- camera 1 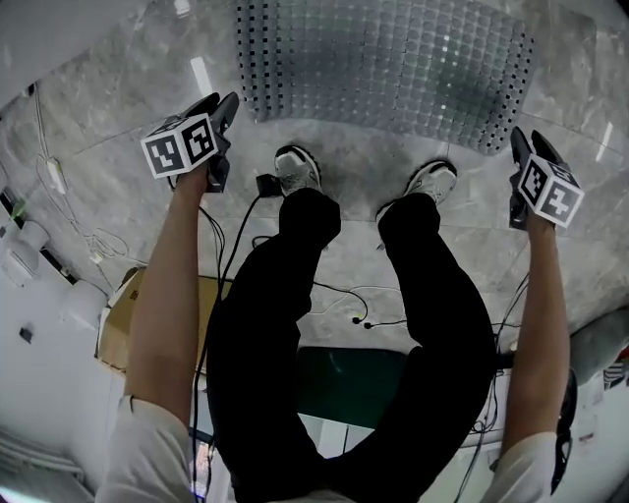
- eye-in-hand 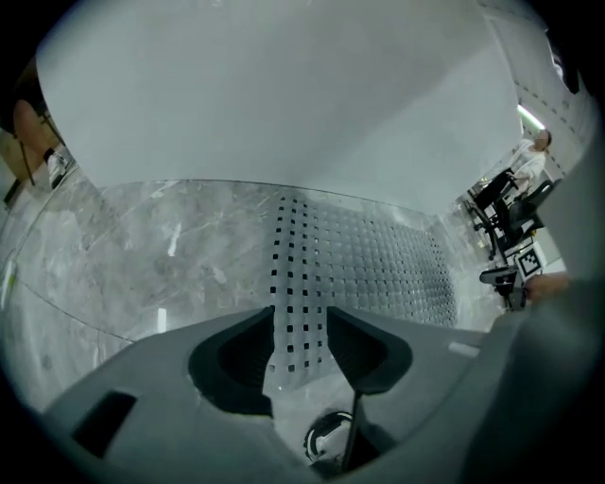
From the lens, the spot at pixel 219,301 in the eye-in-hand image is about 8in away.
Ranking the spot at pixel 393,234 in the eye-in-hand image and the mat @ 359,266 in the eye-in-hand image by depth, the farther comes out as the spot at pixel 393,234 in the eye-in-hand image.
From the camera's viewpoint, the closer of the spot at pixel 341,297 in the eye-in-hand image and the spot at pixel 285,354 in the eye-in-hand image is the spot at pixel 285,354 in the eye-in-hand image.
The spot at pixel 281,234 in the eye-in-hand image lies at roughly 11in from the camera.
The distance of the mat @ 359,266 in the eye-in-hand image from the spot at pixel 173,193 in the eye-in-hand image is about 18in.
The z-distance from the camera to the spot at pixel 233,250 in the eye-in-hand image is 9in.
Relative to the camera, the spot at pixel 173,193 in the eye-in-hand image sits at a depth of 10in.
